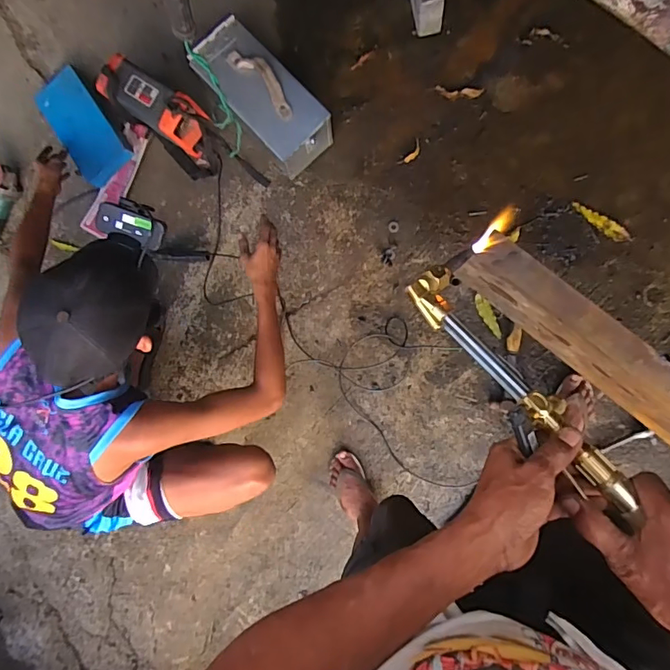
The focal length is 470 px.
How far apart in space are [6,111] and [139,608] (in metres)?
1.488

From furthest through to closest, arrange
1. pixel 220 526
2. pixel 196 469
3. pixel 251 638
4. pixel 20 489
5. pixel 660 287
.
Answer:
1. pixel 220 526
2. pixel 660 287
3. pixel 196 469
4. pixel 20 489
5. pixel 251 638

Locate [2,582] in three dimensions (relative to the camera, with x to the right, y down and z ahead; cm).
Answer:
(-107.3, 80.0, 152.3)

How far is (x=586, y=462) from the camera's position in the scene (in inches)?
16.58

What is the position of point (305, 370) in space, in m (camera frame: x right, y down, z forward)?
(-0.079, 0.094, 1.272)

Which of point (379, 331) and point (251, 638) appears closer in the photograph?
point (251, 638)

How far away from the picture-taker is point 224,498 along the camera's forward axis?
102.5 cm

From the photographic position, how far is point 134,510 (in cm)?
105.8

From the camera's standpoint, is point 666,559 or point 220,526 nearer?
point 666,559

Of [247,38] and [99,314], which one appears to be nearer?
[99,314]

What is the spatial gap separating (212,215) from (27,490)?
762mm

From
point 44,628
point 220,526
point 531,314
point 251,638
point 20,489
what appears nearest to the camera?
point 251,638

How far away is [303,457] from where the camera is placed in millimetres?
1307

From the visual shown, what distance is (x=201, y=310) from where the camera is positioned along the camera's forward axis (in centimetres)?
131.6

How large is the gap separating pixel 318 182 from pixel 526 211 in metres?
0.536

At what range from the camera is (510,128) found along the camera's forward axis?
47.31 inches

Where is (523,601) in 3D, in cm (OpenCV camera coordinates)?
(16.4, 23.2, 41.1)

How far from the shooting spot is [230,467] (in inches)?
40.85

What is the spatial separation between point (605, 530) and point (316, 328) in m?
0.933

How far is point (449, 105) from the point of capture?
1.200 metres

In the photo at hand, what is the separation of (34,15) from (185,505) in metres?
1.305

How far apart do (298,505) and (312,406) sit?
288 mm

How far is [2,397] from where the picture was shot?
0.807 meters
